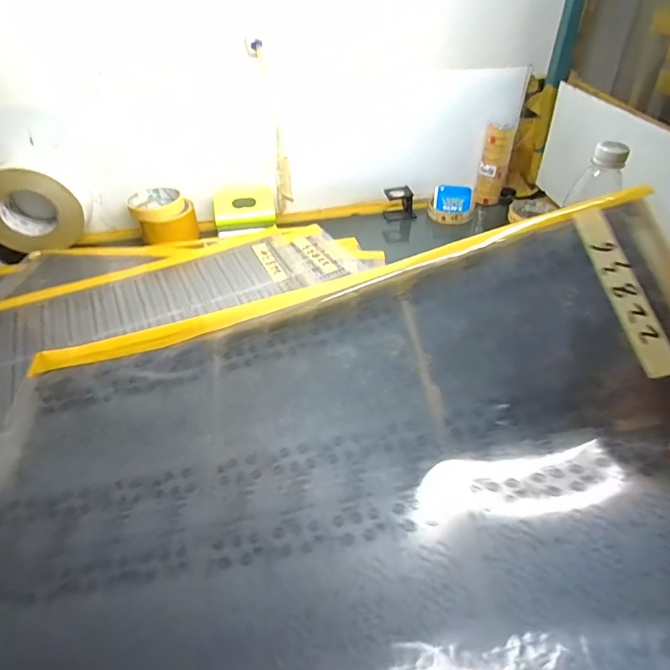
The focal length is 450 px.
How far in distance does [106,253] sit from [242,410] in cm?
48.1

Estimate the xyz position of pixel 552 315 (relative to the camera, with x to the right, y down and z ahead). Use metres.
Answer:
(0.170, -0.017, 0.348)

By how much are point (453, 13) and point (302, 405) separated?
795 millimetres

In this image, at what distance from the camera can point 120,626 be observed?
34.0 centimetres

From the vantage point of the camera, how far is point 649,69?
0.793 meters

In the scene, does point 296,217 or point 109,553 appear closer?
point 109,553

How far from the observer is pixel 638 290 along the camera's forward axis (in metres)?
0.318

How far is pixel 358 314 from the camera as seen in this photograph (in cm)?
41.0

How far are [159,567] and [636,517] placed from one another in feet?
1.056

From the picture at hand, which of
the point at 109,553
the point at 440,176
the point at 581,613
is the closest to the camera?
the point at 581,613

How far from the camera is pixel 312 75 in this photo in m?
0.939

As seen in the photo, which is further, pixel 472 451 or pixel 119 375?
pixel 119 375

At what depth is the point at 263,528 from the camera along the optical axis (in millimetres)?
356

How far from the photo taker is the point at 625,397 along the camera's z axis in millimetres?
327

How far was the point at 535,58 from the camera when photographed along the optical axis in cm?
76.9

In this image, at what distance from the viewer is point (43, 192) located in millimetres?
673

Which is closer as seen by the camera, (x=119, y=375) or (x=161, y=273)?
(x=119, y=375)

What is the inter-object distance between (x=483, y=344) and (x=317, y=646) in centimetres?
23.2

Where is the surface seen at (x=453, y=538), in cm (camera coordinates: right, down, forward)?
(7.8, 12.9, 31.4)

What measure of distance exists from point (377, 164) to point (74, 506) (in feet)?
2.943

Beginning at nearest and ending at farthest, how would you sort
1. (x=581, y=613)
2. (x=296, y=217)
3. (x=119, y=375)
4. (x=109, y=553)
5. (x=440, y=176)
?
(x=581, y=613) → (x=109, y=553) → (x=119, y=375) → (x=296, y=217) → (x=440, y=176)

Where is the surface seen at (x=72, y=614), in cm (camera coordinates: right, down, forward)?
(-18.3, 19.1, 35.2)

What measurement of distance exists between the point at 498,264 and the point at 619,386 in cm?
12.4
